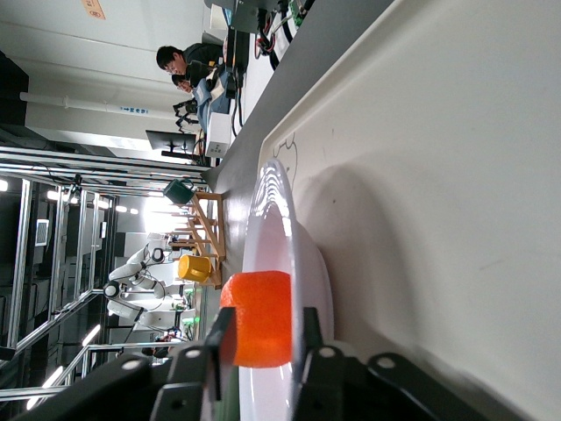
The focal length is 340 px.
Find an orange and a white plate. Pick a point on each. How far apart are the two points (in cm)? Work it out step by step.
Orange: at (259, 294), depth ≈ 20.0 cm
White plate: at (279, 245), depth ≈ 28.8 cm
Difference in the image plane ≈ 2.3 cm
Depth difference = 28.8 − 20.0 = 8.8 cm
Total distance = √(difference in the image plane² + depth difference²) = √(2.3² + 8.8²) = 9.1 cm
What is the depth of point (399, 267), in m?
0.143
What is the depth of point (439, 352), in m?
0.116
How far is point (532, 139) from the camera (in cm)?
9.1
